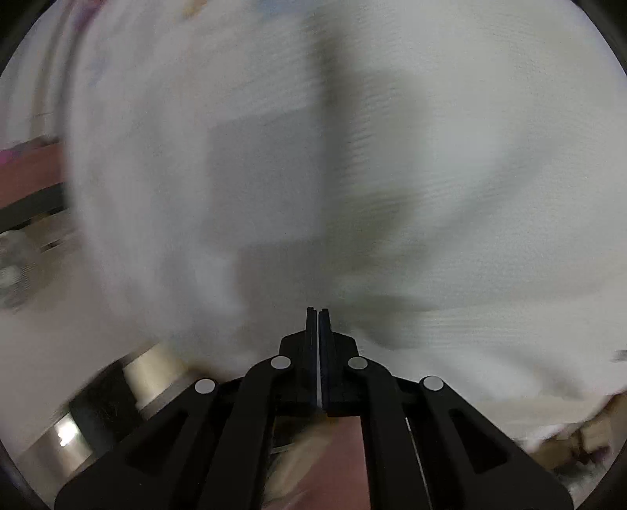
For the log: distance between the spot at (473,103) and the spot at (417,100)?
A: 21 millimeters B: 35 millimeters
B
Give me the depth of the spot at (432,92).
A: 213 millimeters B: 102 millimeters
B
How far are the spot at (415,86) and the spot at (432,92) from each other in millimetres? No need to be exact.
10 millimeters
Tell me the distance from the viewpoint to the spot at (473,103).
A: 94 millimeters B: 140 millimeters
A
